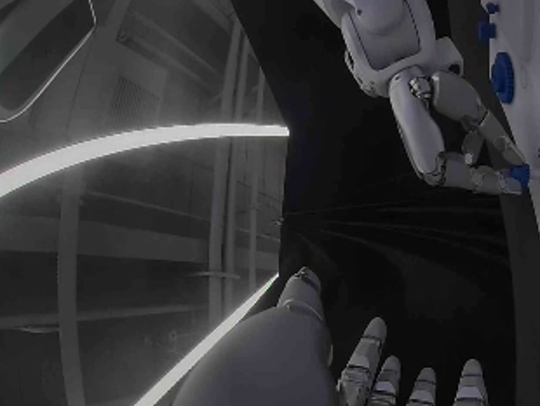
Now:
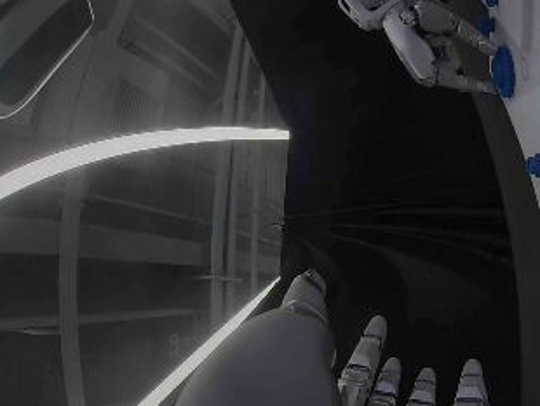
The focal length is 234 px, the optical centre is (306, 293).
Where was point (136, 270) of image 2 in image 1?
[135, 267]
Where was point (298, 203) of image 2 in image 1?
[297, 200]
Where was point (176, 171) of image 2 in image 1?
[175, 168]
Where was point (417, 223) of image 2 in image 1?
[416, 222]
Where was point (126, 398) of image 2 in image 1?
[125, 394]
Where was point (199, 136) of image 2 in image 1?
[198, 133]
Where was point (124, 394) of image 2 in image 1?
[123, 391]
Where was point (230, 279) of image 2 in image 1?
[229, 276]
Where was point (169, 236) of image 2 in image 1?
[168, 232]
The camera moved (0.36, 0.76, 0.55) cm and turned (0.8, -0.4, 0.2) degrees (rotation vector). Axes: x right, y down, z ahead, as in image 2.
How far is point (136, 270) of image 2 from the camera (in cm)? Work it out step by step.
Match in image 1: (135, 267)
Lens distortion: too large to triangulate
Depth ≈ 187.3 cm
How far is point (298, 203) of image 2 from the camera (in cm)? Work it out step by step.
Match in image 1: (297, 200)
Lens distortion: too large to triangulate
Depth ≈ 157.1 cm
